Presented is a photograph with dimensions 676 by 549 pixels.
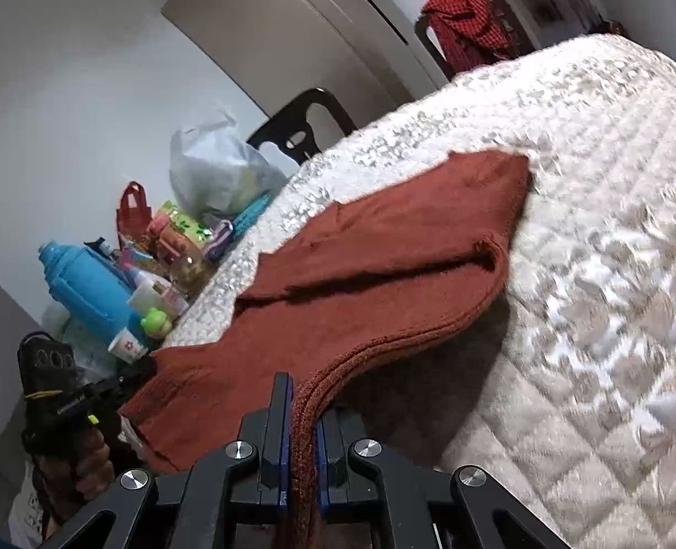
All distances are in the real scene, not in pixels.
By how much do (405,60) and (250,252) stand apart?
1.136 meters

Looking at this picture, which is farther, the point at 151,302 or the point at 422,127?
the point at 151,302

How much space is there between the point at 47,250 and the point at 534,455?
91.6cm

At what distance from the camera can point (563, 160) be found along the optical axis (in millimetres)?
243

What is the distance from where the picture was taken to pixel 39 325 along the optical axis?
66.5 centimetres

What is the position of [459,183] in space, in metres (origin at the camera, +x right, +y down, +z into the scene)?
(0.120, -0.089, 0.309)

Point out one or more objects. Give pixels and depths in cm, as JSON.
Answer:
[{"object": "white plastic bag", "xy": [218, 165], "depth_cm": 98.4}, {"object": "blue bottle", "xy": [86, 285], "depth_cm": 61.9}]

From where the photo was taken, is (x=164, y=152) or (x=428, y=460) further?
(x=164, y=152)

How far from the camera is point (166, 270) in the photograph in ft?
2.593

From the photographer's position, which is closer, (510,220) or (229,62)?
(510,220)

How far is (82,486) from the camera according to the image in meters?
0.217

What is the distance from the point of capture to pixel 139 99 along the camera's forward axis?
3.295 feet

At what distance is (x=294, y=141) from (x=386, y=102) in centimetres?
41.9

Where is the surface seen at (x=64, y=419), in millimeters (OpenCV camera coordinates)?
(-256, 135, 220)

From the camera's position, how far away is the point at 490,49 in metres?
0.915

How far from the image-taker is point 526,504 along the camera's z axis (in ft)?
0.341

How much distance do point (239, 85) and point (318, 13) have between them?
53.9 centimetres

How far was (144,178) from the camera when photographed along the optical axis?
98.7 cm
